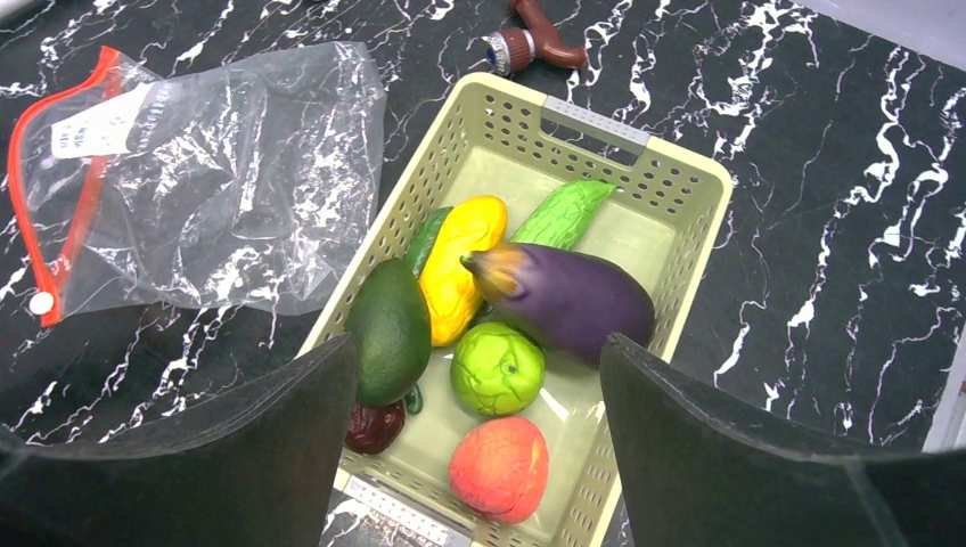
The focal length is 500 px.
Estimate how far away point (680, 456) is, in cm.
8.8
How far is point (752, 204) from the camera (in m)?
0.42
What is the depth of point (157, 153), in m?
0.35
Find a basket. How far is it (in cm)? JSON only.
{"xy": [488, 153], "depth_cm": 43.4}
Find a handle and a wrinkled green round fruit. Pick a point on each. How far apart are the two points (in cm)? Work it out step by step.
Handle: pixel (569, 114), depth ≈ 35.3 cm
Wrinkled green round fruit: pixel (498, 367), depth ≈ 31.8 cm
Gap across the image ≈ 18.2 cm
Depth gap = 35.3 - 31.8 = 3.5 cm
Distance = √(gap across the image² + depth gap²) = √(18.2² + 3.5²) = 18.5 cm
